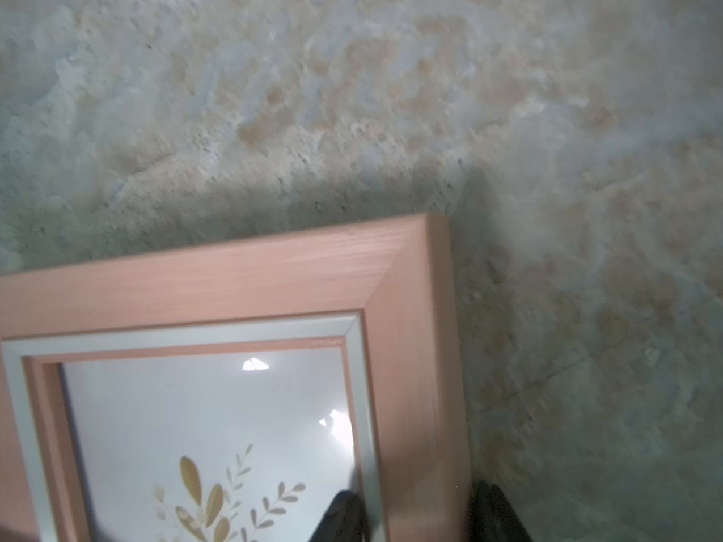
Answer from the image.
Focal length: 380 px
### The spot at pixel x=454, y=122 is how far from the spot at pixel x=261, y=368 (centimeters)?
6.9cm

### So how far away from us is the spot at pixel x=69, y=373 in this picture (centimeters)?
11.7cm

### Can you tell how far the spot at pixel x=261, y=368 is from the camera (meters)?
0.095m

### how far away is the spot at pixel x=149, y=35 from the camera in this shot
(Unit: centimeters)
11.3cm

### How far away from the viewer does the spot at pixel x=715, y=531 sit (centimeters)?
7.1cm

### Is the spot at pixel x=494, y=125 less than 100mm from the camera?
yes

